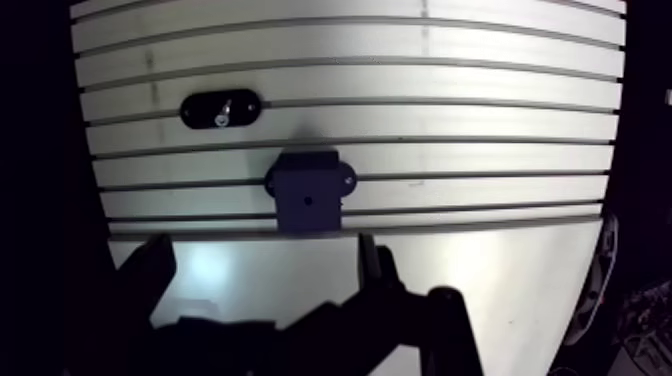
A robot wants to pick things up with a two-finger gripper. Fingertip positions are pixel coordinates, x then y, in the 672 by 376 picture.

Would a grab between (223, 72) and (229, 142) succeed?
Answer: Yes

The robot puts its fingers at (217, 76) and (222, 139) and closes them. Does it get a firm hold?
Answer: Yes

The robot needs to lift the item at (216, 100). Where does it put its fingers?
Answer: [[218, 81], [223, 135]]

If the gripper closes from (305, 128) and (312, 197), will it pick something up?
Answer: No

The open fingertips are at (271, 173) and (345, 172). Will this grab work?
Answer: Yes

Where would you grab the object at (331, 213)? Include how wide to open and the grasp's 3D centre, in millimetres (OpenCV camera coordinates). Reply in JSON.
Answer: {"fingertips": [[271, 191], [346, 189]], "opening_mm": 90, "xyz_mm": [-27, -9, 458]}

